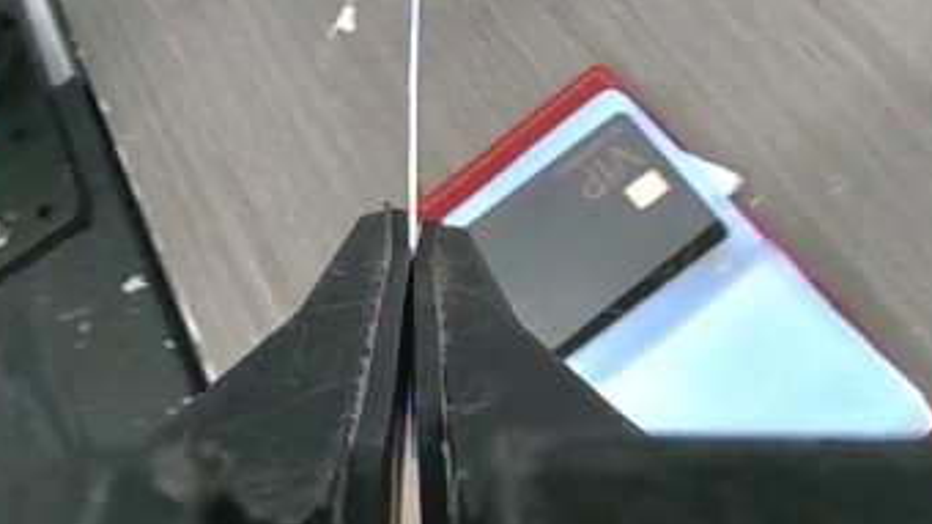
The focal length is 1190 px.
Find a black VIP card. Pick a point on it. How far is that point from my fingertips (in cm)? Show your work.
Where the fingertips would meet: at (407, 246), depth ≈ 14.9 cm
Black VIP card: at (607, 223), depth ≈ 35.1 cm
Ahead = object depth - fingertip depth = 35.1 - 14.9 = 20.2 cm
Right of the fingertips ≈ 5.5 cm
Down from the fingertips ≈ 1.6 cm
Distance = √(ahead² + right² + down²) = √(20.2² + 5.5² + 1.6²) = 21.0 cm
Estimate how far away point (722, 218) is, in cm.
34.0
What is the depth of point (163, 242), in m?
0.42
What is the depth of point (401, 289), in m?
0.11
